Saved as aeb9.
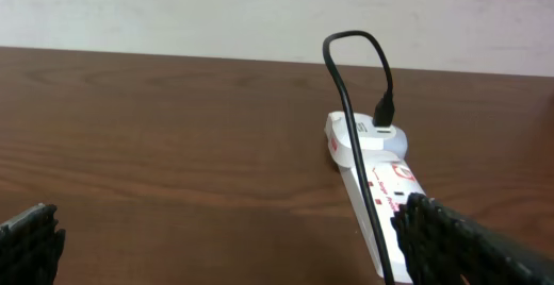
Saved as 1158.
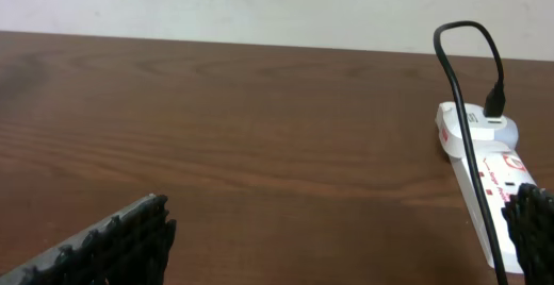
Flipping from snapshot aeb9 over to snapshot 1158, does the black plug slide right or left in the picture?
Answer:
Right.
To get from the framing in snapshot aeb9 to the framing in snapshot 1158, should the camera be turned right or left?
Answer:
Left.
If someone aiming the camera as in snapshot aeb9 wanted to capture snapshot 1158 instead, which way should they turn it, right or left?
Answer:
Left.
